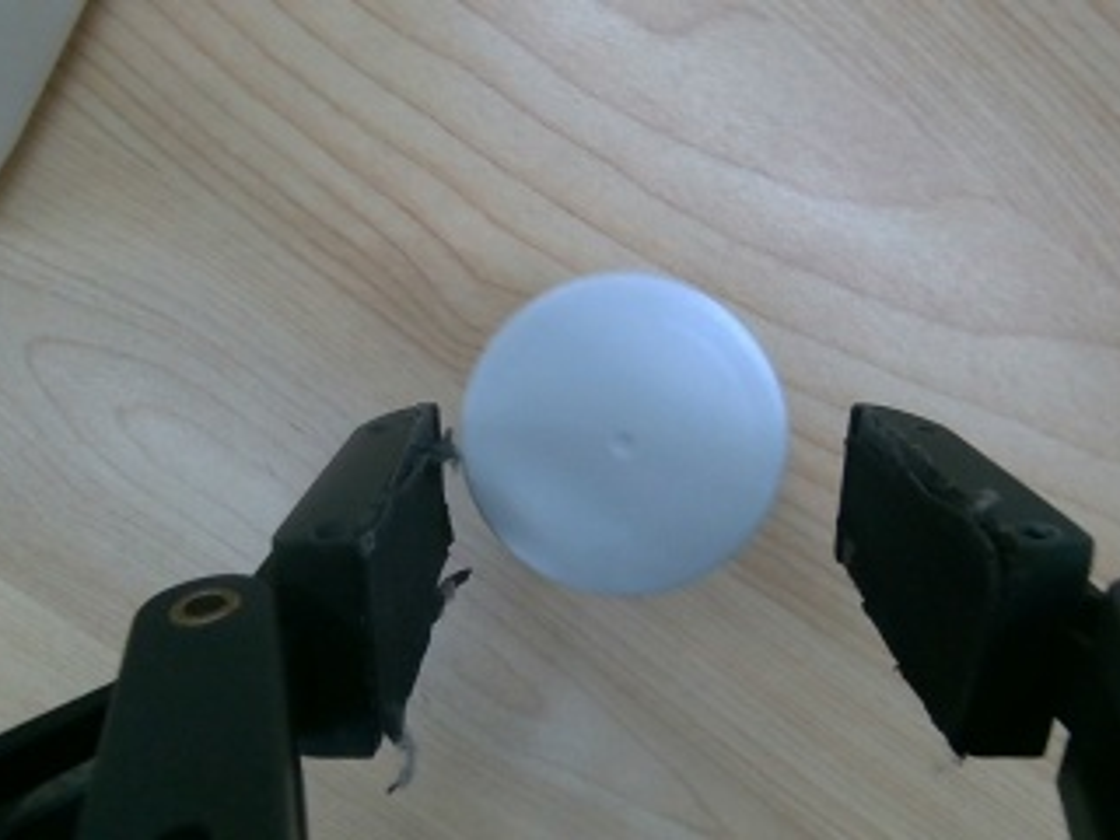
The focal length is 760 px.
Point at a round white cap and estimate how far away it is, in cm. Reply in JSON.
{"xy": [624, 411], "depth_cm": 9.0}
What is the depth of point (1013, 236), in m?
0.138
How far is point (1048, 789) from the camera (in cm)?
15.9
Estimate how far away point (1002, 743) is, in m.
0.073
